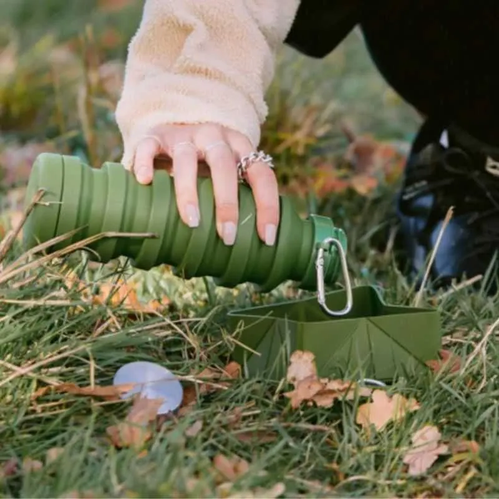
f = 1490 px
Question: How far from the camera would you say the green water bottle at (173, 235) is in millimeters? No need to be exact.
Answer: 945

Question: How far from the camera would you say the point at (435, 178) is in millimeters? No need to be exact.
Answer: 1276

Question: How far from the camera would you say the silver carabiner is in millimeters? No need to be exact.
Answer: 948

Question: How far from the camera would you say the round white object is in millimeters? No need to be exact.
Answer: 909

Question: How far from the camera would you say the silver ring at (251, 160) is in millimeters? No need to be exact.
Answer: 970

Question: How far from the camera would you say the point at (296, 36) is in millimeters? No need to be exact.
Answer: 1204

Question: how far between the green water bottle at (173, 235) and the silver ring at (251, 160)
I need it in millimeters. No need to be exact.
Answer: 74

